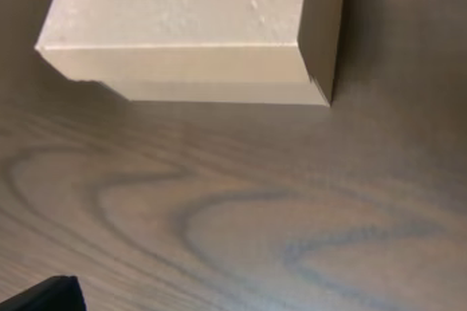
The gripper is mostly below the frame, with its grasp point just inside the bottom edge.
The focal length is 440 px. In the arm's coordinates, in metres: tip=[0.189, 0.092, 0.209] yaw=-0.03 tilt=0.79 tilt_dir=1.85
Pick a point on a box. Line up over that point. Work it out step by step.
Box: pixel (197, 6)
Where the gripper would land: (379, 295)
Error right in the picture ~ -0.092 m
Error up in the picture ~ 0.175 m
Picture right, in the arm's axes = (cos(yaw), sin(yaw)) = (cos(-0.03), sin(-0.03)) = (1.000, -0.030)
Picture up, in the arm's axes = (-sin(yaw), cos(yaw)) = (0.030, 1.000)
Move = error right * picture right + error up * picture up = -0.092 * (1.000, -0.030) + 0.175 * (0.030, 1.000) = (-0.087, 0.178) m
Goal = tip + move = (0.189, 0.092) + (-0.087, 0.178) = (0.102, 0.270) m
Length of the move = sqrt((-0.087)**2 + 0.178**2) = 0.198 m
Already lined up (within 0.02 m)? 0.198 >= 0.02, so no
